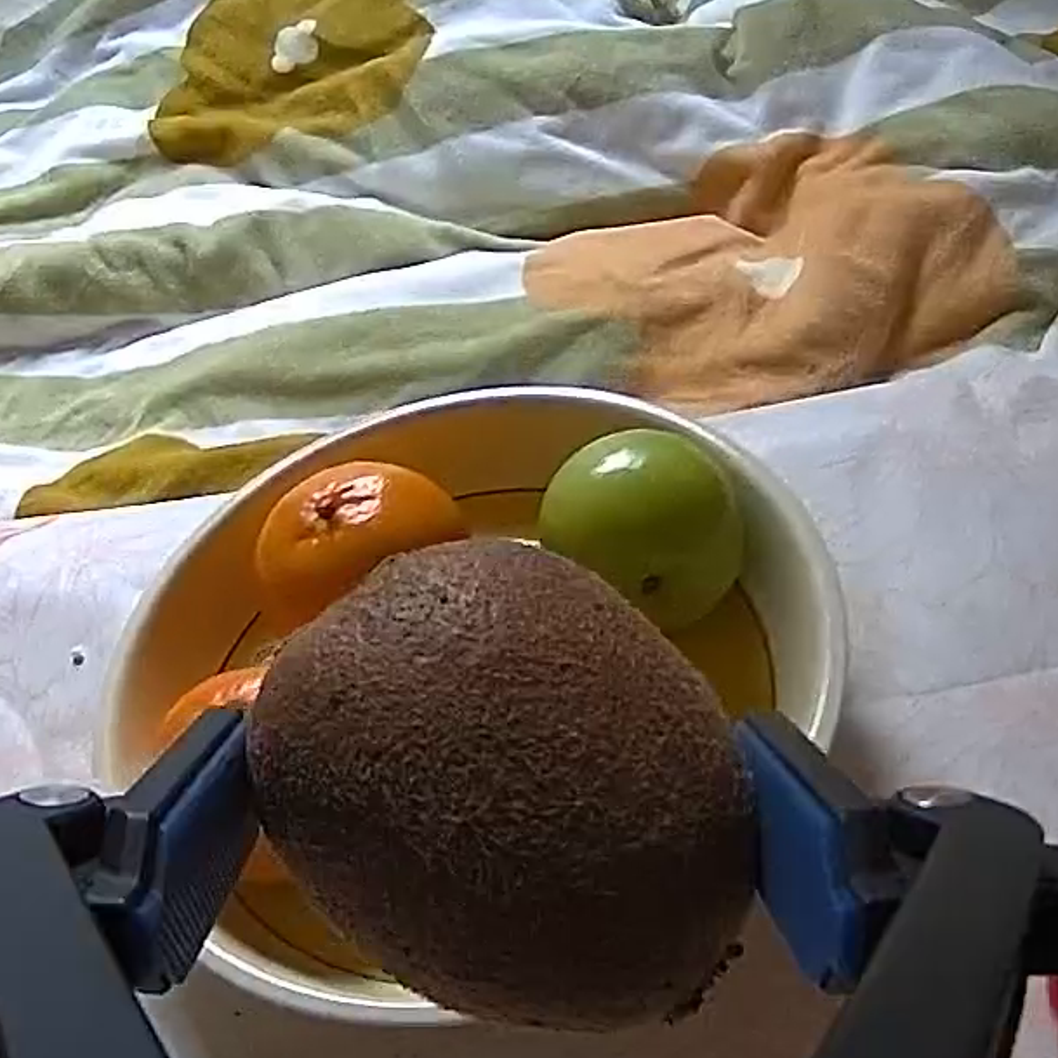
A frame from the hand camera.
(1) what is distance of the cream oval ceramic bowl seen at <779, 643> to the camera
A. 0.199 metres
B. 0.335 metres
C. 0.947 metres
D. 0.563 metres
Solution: B. 0.335 metres
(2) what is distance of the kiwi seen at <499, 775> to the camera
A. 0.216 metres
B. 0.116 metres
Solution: B. 0.116 metres
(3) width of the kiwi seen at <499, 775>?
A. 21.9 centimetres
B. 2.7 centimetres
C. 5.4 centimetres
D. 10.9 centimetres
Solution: C. 5.4 centimetres
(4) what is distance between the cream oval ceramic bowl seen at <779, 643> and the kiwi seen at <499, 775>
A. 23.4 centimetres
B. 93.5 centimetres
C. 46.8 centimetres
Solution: A. 23.4 centimetres
